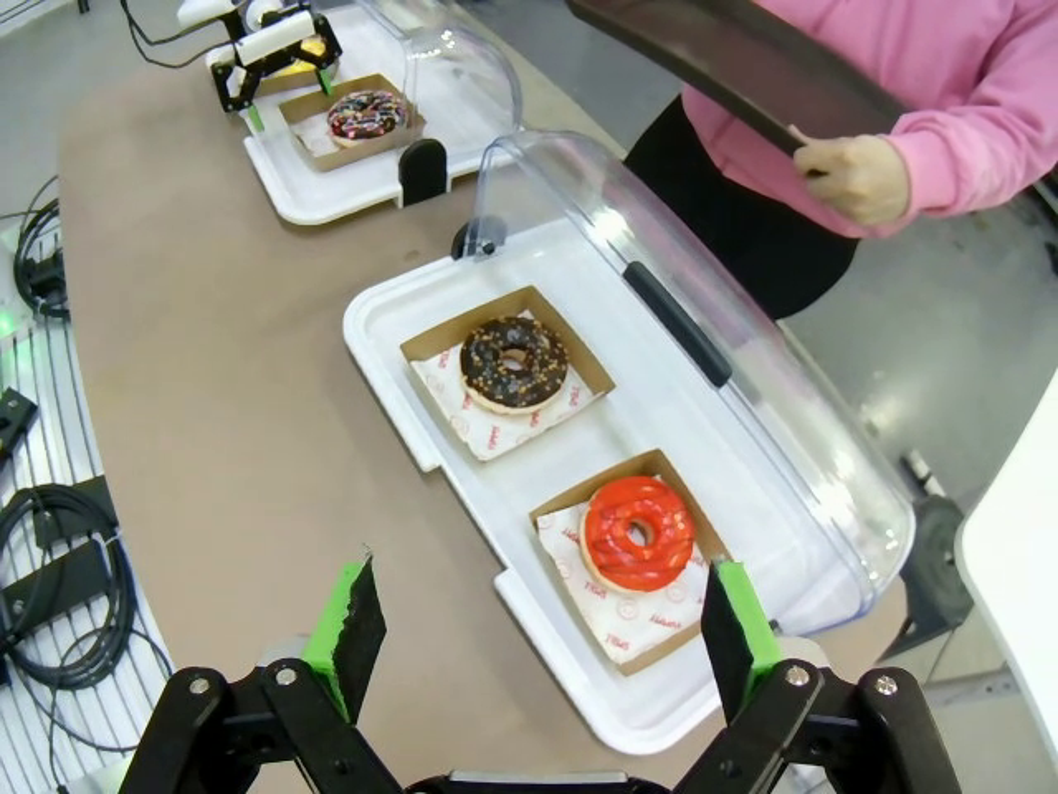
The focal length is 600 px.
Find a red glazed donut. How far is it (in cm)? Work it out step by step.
Location: (625, 505)
Edge pixels: (637, 477), (637, 591)
Apparent span = 591 - 477 = 114 px
Physical span ~ 9.0 cm
Depth = focal length * physical span / apparent span = 600 * 9.0 / 114 = 47.4 cm
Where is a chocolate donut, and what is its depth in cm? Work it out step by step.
Location: (513, 356)
Edge pixels: (462, 364), (567, 364)
Apparent span = 567 - 462 = 105 px
Physical span ~ 9.0 cm
Depth = focal length * physical span / apparent span = 600 * 9.0 / 105 = 51.4 cm
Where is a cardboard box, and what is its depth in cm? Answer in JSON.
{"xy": [652, 463], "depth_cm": 48.8}
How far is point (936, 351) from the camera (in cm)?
197.2
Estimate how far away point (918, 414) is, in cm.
180.4
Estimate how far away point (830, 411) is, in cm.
35.7
